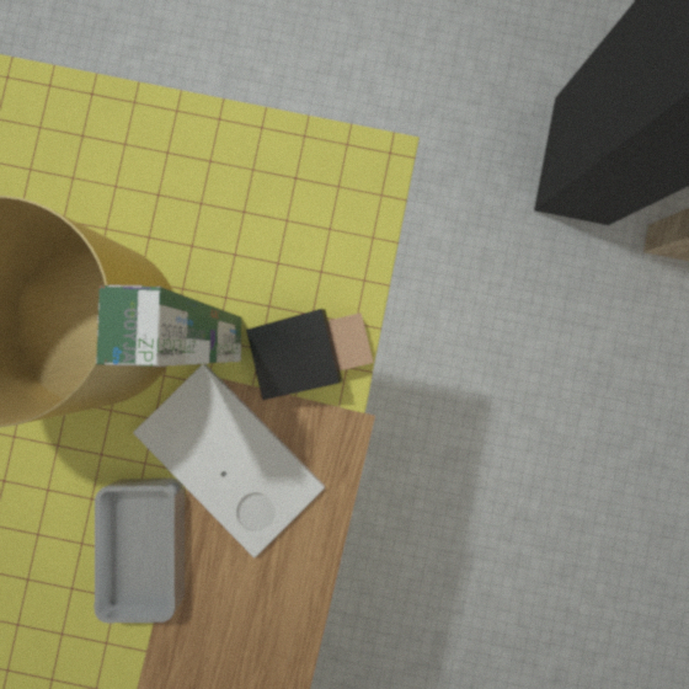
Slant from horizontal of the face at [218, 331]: 90°
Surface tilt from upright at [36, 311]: 90°
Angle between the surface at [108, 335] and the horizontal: 0°
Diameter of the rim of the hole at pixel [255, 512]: 5cm
